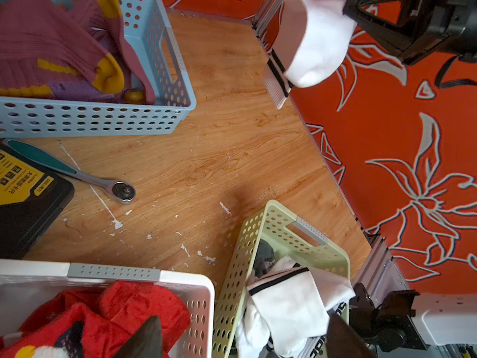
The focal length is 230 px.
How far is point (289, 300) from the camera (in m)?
0.279
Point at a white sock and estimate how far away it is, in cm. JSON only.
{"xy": [289, 305], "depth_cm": 27.9}
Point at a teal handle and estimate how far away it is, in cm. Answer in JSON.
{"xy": [21, 147], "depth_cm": 26.5}
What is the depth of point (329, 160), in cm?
73.9
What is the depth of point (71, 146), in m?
0.308
